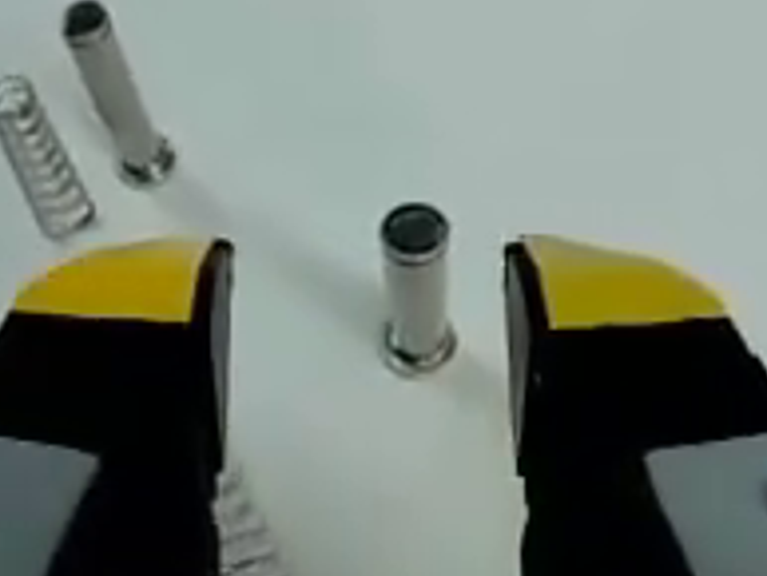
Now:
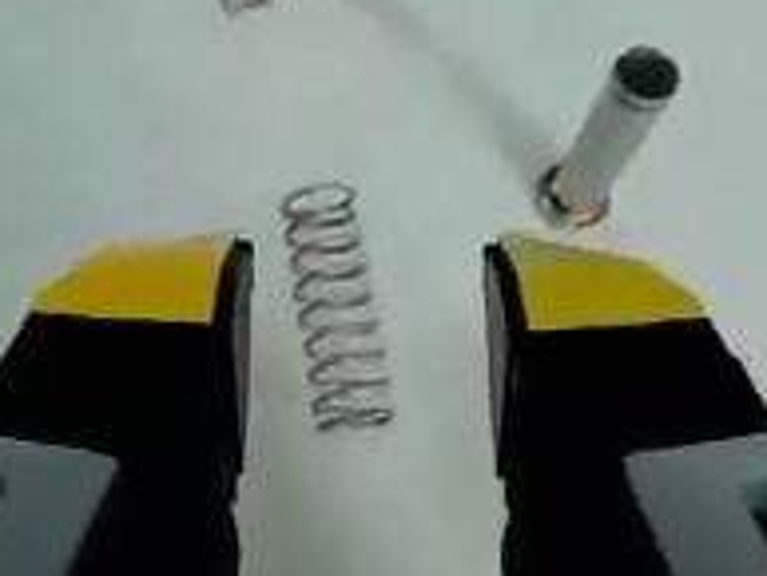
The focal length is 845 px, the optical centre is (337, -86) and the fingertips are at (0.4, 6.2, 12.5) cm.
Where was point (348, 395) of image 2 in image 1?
[241, 573]
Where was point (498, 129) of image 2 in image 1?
[330, 296]
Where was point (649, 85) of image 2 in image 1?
[420, 240]
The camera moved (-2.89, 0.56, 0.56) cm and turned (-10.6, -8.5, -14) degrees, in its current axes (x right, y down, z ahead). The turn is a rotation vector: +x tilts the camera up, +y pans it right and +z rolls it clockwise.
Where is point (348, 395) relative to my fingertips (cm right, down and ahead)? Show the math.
In image 1: (241, 573)
Lens distortion: too large to triangulate
Depth by eye ≈ 14.5 cm
Right of the camera ≈ 0.2 cm
Down from the camera ≈ 9.4 cm
From the fingertips = (right, down, depth) - fingertips = (0.2, 9.4, 14.5) - (0.4, 6.2, 12.5) = (-0.2, 3.2, 2.0) cm
Would the fingertips close on that exact spot? no
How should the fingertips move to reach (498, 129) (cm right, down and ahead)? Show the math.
In image 1: (330, 296)
Lens distortion: too large to triangulate
Depth by eye ≈ 18.7 cm
Right of the camera ≈ 3.7 cm
Down from the camera ≈ 4.9 cm
From the fingertips = (right, down, depth) - fingertips = (3.7, 4.9, 18.7) - (0.4, 6.2, 12.5) = (3.3, -1.3, 6.2) cm
Would the fingertips close on that exact spot? no
